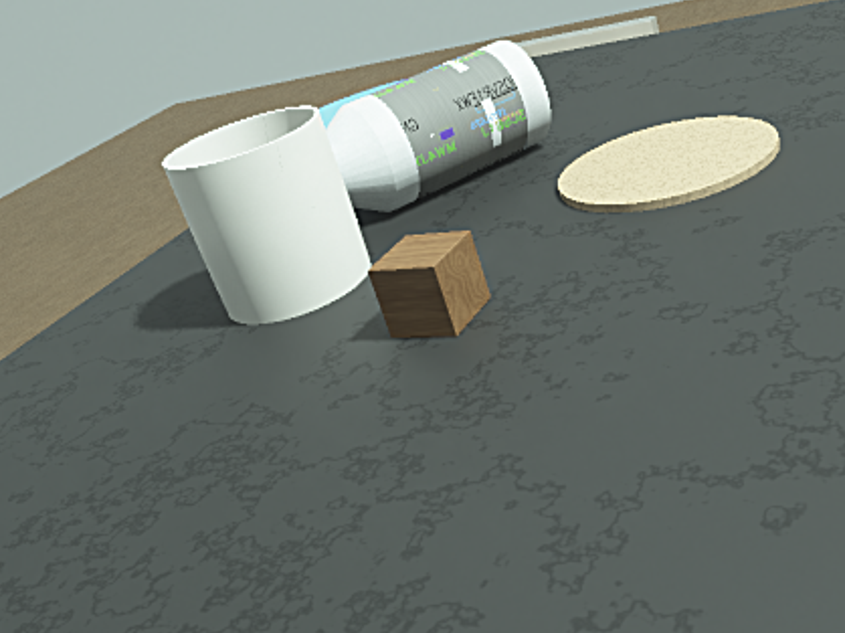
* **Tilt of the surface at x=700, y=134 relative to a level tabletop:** 0°
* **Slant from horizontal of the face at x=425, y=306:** 90°
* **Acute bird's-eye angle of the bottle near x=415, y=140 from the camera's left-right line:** 28°
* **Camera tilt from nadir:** 66°
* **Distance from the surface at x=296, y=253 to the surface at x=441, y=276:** 9 cm
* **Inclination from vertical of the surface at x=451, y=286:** 1°
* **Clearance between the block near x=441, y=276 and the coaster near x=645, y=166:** 8 cm
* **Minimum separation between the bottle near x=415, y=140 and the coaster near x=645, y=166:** 4 cm
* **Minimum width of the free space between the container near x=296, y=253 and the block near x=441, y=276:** 5 cm
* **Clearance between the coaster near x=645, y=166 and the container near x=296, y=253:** 9 cm
